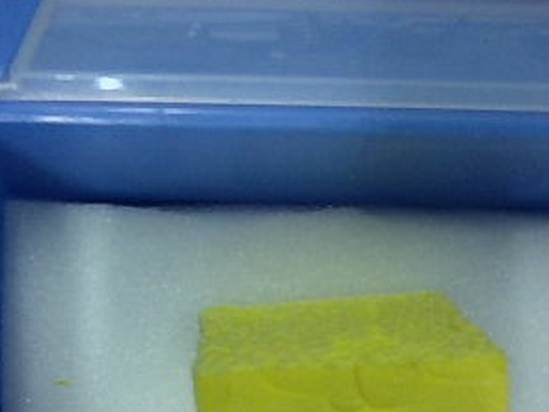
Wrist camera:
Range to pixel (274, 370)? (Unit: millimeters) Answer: About 157 mm from the camera.
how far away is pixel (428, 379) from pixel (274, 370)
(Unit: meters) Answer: It's about 0.028 m.
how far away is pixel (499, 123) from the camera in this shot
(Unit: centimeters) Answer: Close to 18.1 cm.
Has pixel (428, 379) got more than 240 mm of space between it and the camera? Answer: no
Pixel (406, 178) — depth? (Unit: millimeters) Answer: 202 mm or so.
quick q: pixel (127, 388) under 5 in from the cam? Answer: no
